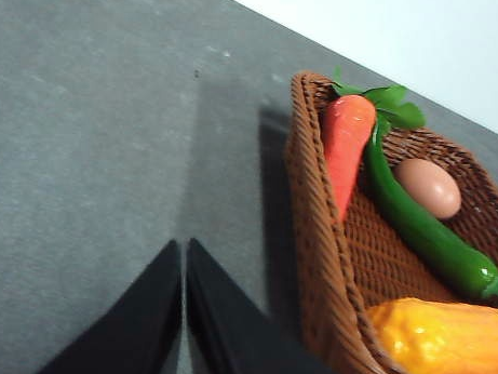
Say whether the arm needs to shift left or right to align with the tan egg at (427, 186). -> The answer is right.
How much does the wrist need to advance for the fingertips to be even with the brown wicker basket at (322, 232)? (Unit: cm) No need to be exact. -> Close to 12 cm.
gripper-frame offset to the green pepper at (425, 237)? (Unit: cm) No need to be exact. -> In the end effector's own frame, reaching the green pepper at (425, 237) takes a move of 18 cm right, 13 cm down and 21 cm forward.
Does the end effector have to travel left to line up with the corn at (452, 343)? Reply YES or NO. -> NO.
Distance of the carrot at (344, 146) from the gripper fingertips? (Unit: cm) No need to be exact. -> The gap is 28 cm.
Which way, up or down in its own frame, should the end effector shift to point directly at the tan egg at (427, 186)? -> To aim directly at the tan egg at (427, 186), the end effector must shift, in its own frame, down.
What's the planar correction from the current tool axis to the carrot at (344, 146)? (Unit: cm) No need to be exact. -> In the gripper's own frame, pointing the fingers straight at the carrot at (344, 146) calls for a shift of 12 cm right and 7 cm down.
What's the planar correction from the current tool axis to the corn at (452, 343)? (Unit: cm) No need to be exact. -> The in-plane displacement from the gripper axis to the corn at (452, 343) amounts to 13 cm right and 11 cm down.
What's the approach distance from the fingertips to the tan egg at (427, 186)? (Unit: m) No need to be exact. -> About 0.27 m, forward only.
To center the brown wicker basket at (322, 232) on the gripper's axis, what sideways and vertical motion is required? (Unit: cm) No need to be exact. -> Move the gripper 7 cm right and 7 cm down.
